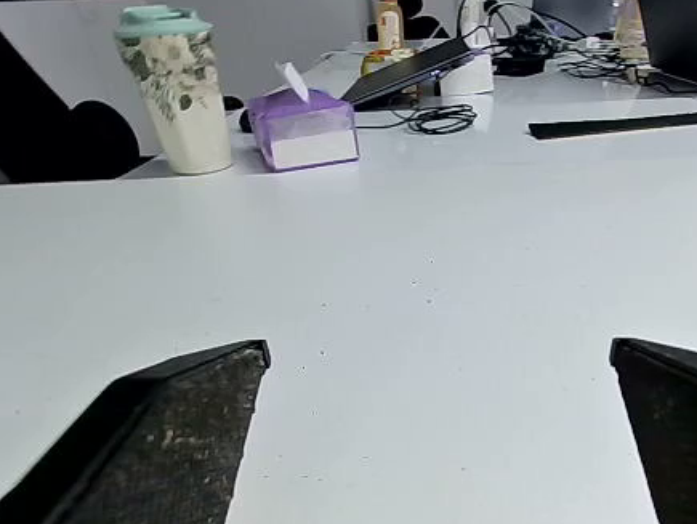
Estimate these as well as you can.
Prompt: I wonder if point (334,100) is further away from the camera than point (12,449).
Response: Yep.

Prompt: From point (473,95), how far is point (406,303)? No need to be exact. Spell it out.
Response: Sixty-six centimetres.

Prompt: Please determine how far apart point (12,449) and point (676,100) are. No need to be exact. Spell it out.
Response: Eighty-five centimetres.

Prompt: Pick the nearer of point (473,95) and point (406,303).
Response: Point (406,303).

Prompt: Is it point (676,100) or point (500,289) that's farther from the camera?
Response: Point (676,100).

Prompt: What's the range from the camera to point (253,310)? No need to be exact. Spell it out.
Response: Thirty-two centimetres.

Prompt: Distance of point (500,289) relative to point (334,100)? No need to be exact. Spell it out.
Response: Thirty-four centimetres.

